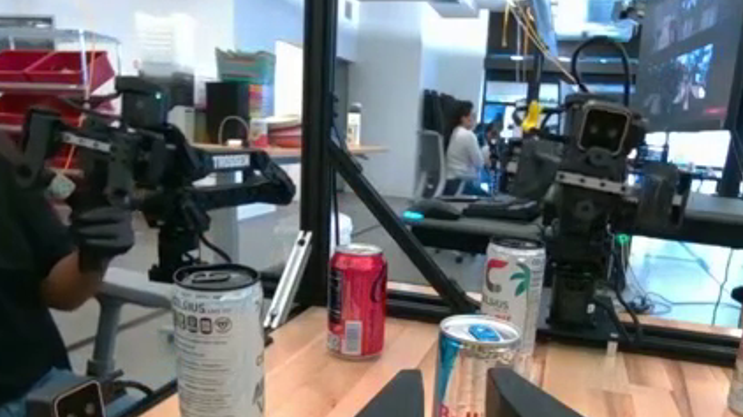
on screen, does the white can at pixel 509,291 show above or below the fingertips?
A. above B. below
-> A. above
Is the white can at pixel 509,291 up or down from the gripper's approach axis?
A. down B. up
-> A. down
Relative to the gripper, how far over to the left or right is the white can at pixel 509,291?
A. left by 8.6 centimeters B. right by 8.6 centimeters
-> B. right by 8.6 centimeters
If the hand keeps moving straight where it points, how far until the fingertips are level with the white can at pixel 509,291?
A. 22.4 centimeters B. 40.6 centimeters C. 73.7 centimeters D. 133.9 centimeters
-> B. 40.6 centimeters
